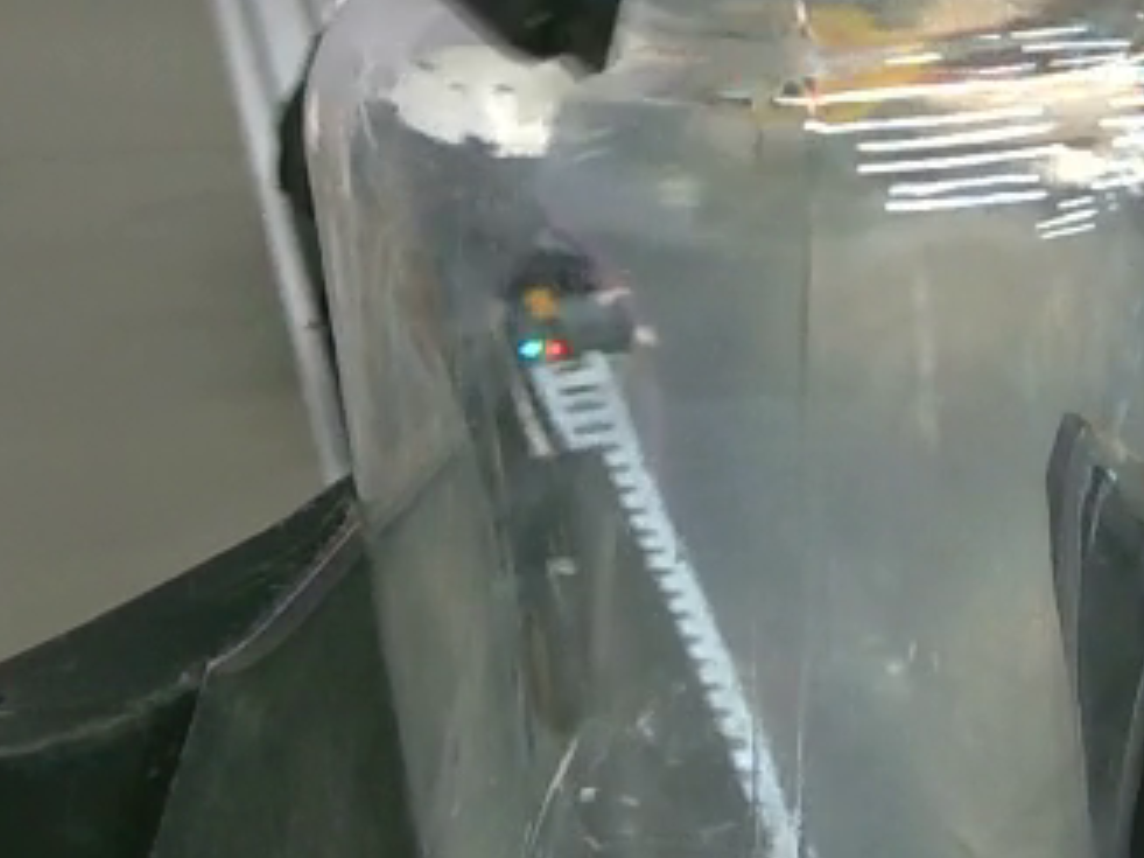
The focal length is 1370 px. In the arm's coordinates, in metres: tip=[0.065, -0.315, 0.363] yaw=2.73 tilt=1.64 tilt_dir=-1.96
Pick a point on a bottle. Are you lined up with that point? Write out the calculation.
Bottle: at (736, 330)
Spot straight below the gripper: (768, 448)
Offset right in the picture ≈ -0.017 m
Offset up in the picture ≈ -0.040 m (as if seen from straight overhead; perspective puts the point's pixel above the landing spot)
Picture right, in the arm's axes = (cos(yaw), sin(yaw)) = (cos(2.73), sin(2.73)) = (-0.916, 0.400)
Picture up, in the arm's axes = (-sin(yaw), cos(yaw)) = (-0.400, -0.916)
Move = offset right × picture right + offset up × picture up = -0.017 × (-0.916, 0.400) + (-0.040) × (-0.400, -0.916) = (0.032, 0.030) m
New position = tip + move = (0.065, -0.315) + (0.032, 0.030) = (0.097, -0.285) m
Distance to move = √(0.032² + 0.030²) = 0.044 m
Lined up (within 0.02 m)? 0.044 ≥ 0.02, so no
